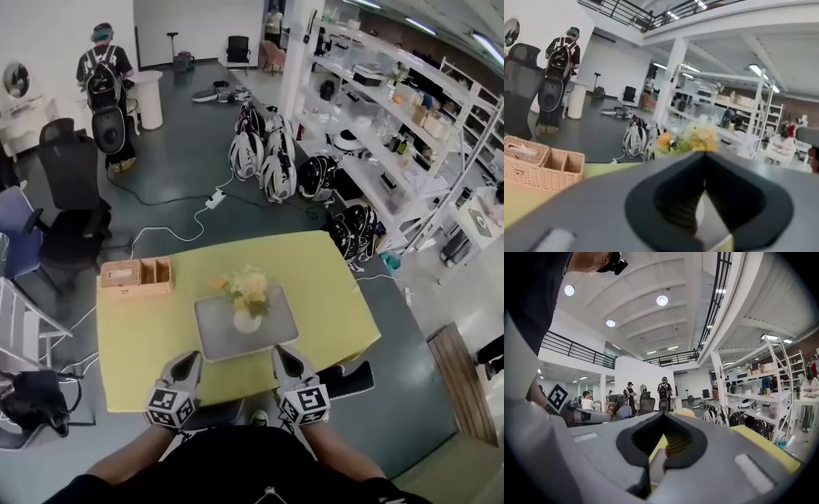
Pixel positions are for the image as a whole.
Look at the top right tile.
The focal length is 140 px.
- the surface at (741, 103) z distance from camera (cm): 169
- the surface at (684, 3) z distance from camera (cm): 296
- the surface at (610, 135) z distance from camera (cm): 280
- the surface at (661, 51) z distance from camera (cm): 492
- the surface at (627, 27) z distance from camera (cm): 408
- the surface at (734, 78) z distance from camera (cm): 173
